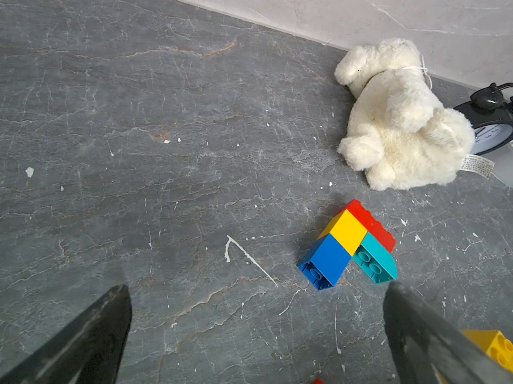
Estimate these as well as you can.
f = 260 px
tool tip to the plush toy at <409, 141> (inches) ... 12.5
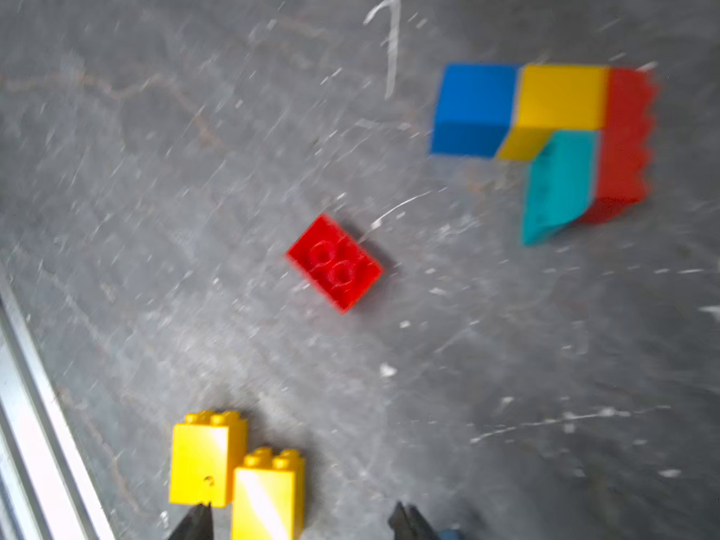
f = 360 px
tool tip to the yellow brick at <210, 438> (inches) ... 4.5
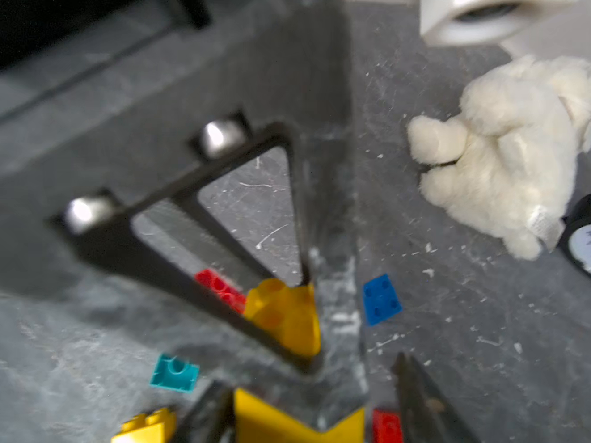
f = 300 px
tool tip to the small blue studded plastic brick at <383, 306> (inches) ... 6.8
